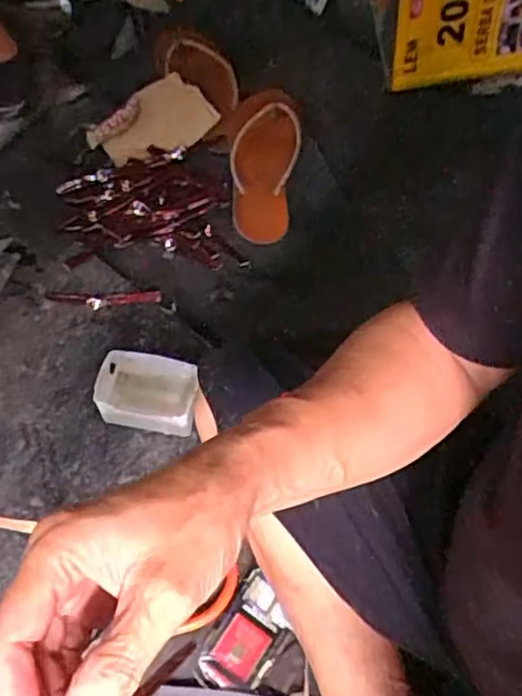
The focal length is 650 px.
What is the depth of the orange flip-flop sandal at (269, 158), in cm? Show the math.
Edge pixels: (265, 90), (264, 245)
Real size ≈ 20.5 cm
Apparent size = √((265 - 264)² + (245 - 90)²) = 155 px
Distance from the camera = focal length × real size / apparent size = 650 × 20.5 / 155 = 86.0 cm
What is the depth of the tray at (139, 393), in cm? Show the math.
Edge pixels: (95, 381), (195, 401)
Real size ≈ 10.8 cm
Apparent size = √((195 - 95)² + (401 - 381)²) = 102 px
Distance from the camera = focal length × real size / apparent size = 650 × 10.8 / 102 = 68.8 cm
